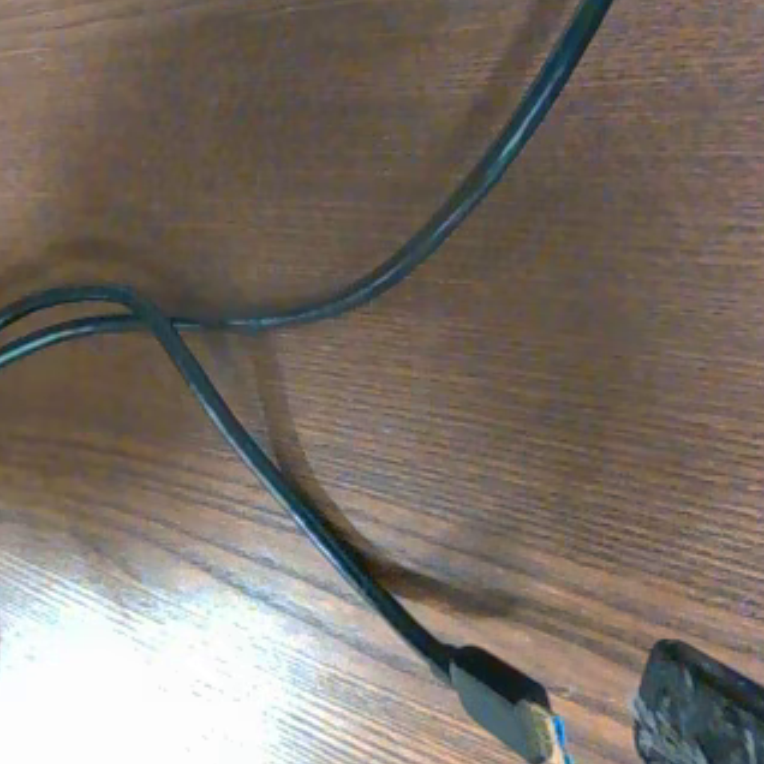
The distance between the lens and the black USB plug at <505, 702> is 15.1 centimetres.
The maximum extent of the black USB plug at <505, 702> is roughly 2.7 centimetres.
